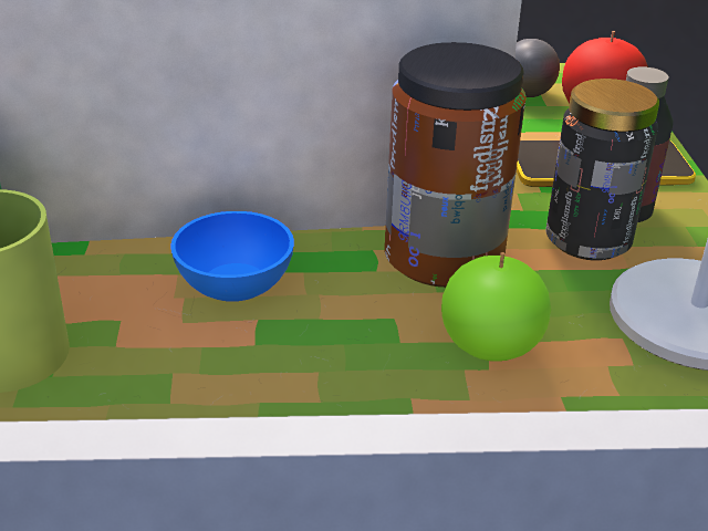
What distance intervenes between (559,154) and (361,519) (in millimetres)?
419

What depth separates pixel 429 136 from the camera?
2.098 ft

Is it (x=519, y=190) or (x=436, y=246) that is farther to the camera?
(x=519, y=190)

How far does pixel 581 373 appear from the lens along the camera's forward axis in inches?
24.92

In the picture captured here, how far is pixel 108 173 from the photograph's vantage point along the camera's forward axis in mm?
717

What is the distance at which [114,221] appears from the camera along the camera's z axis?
0.741 metres

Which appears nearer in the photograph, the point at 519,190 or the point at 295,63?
the point at 295,63

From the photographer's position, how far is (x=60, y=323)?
2.022 feet

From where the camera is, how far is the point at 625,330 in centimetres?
66.2

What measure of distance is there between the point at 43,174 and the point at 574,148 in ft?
1.254

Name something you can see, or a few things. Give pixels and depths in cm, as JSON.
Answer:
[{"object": "jar", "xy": [451, 158], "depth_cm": 64.3}, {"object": "ball", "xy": [537, 65], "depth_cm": 94.3}]

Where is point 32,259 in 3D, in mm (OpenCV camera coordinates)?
(-188, -4, 571)

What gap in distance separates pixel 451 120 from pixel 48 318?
0.281 meters

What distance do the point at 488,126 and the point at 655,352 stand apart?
18.3 centimetres

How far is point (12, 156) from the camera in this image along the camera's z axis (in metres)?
0.700

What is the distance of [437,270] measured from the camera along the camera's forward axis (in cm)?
69.3

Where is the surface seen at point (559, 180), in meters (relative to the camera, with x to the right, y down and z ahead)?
(0.150, -0.062, 0.724)
